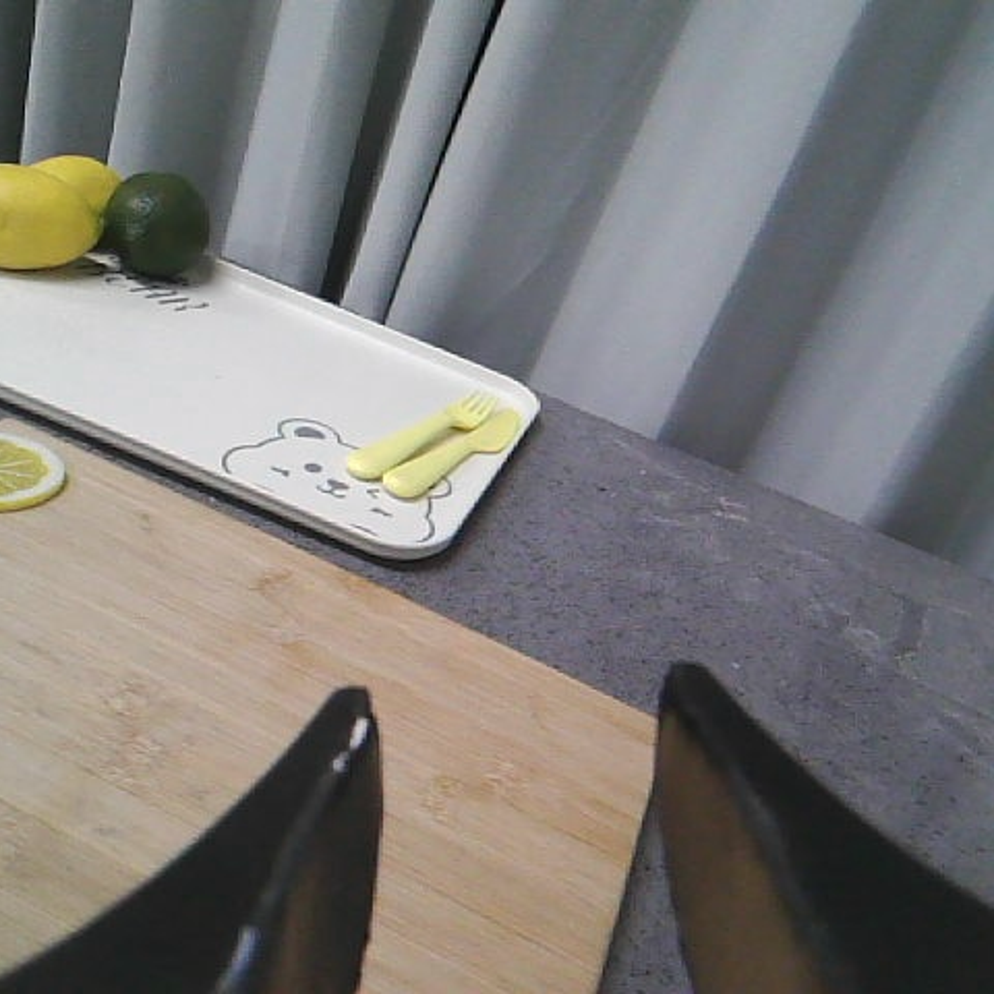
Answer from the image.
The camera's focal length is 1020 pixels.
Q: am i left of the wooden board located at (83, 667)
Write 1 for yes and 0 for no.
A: 0
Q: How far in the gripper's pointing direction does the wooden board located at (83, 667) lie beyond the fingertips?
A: The wooden board located at (83, 667) is 20.3 centimeters ahead.
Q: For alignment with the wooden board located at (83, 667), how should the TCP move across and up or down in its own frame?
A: Aligning the claw with the wooden board located at (83, 667) in the tool frame takes 14.8 centimeters to the left and 11.3 centimeters down.
